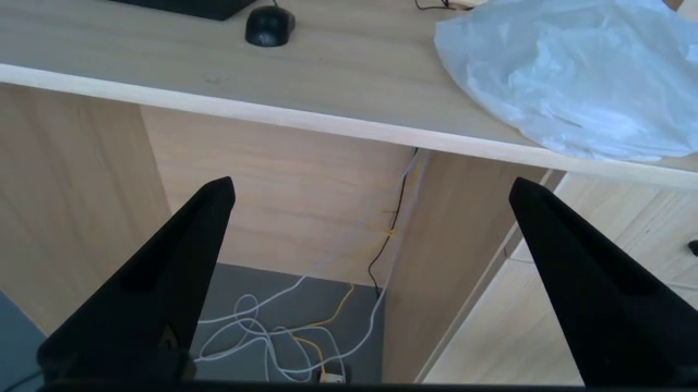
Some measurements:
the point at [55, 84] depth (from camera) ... 314 millimetres.
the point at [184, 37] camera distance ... 409 millimetres.
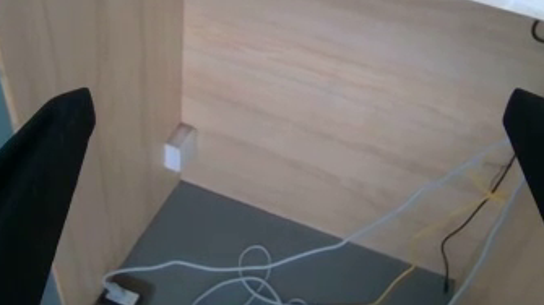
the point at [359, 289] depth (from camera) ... 1260 millimetres.
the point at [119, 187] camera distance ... 1085 millimetres.
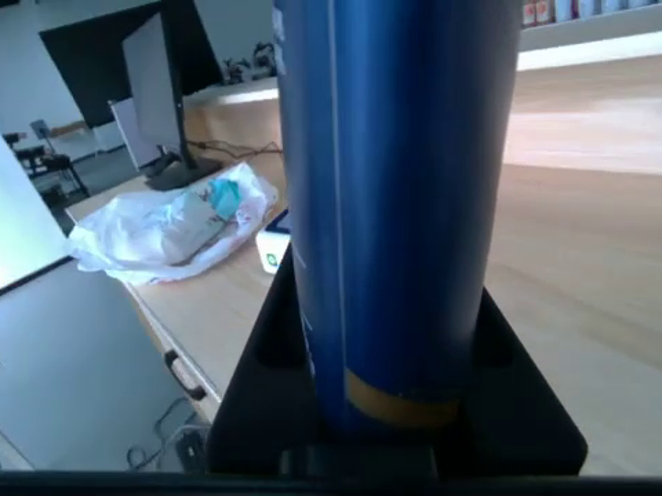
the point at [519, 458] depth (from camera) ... 64 millimetres.
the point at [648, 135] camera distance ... 481 millimetres.
